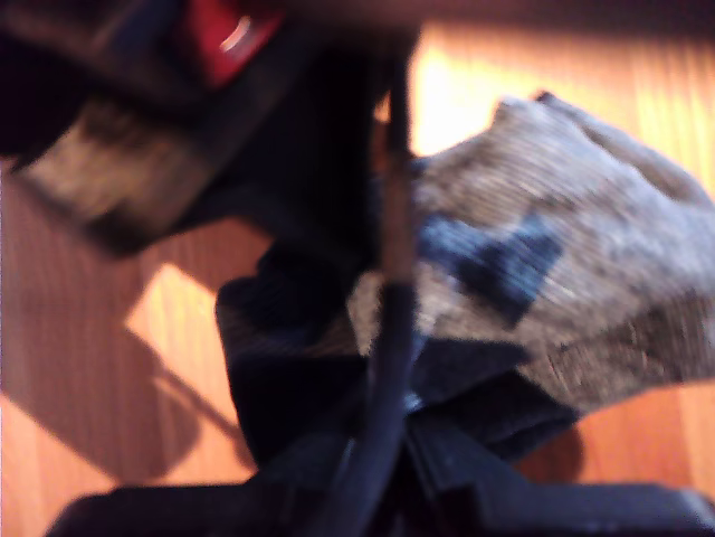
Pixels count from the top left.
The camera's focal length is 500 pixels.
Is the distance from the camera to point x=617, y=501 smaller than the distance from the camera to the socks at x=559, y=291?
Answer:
Yep.
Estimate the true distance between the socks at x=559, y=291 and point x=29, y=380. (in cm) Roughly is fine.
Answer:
15 cm.
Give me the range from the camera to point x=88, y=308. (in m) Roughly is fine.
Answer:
0.15 m.
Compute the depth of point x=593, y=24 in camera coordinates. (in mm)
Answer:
134 mm.
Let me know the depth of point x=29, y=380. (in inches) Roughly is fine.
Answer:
6 in.
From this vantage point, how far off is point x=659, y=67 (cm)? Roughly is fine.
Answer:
13 cm.
